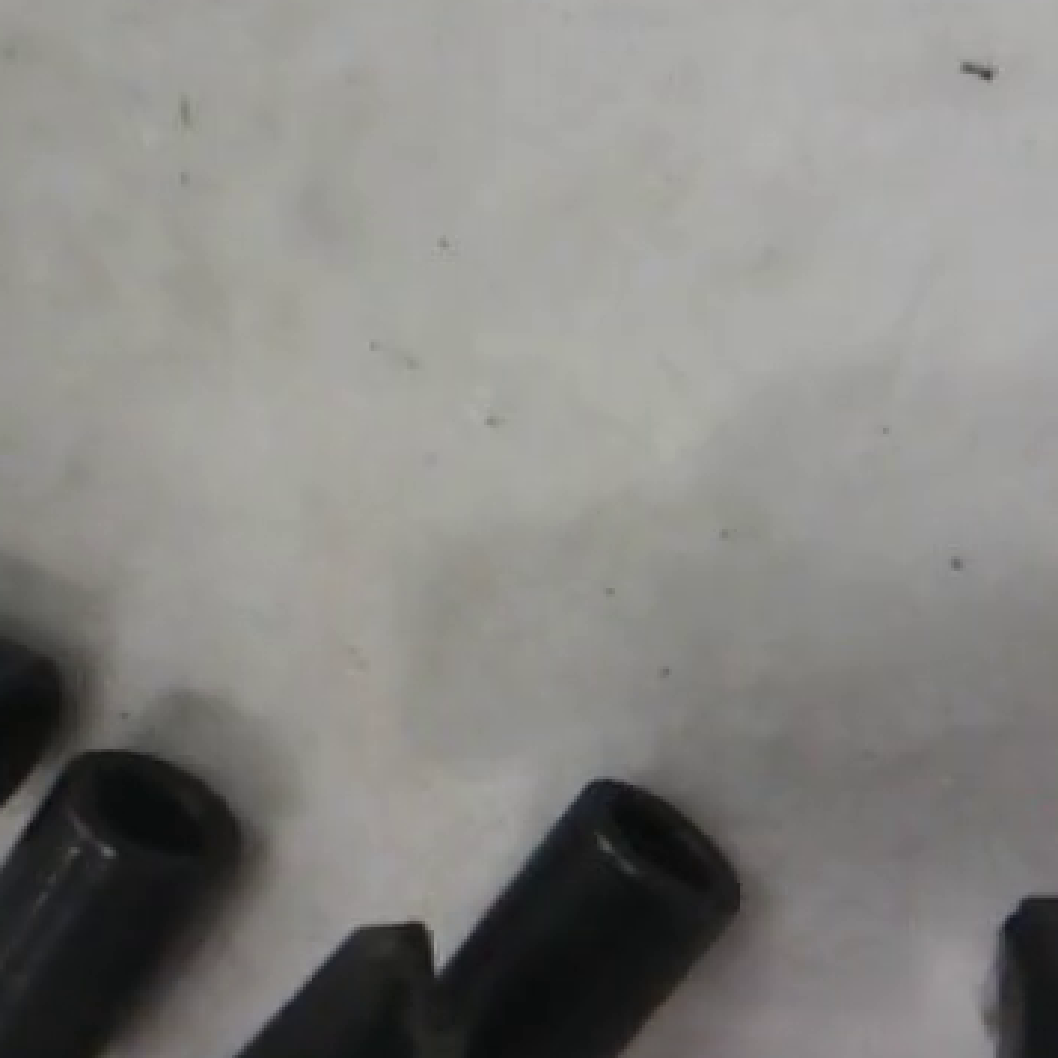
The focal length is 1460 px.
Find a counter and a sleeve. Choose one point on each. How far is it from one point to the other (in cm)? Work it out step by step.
Counter: at (931, 319), depth ≈ 12.9 cm
Sleeve: at (589, 958), depth ≈ 12.9 cm
Gap across the image ≈ 6.4 cm
Depth gap = 12.9 − 12.9 = 0.0 cm
Total distance = √(gap across the image² + depth gap²) = √(6.4² + 0.0²) = 6.4 cm
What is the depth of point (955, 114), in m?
0.125
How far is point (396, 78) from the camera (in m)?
0.131
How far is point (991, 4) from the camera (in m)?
0.124
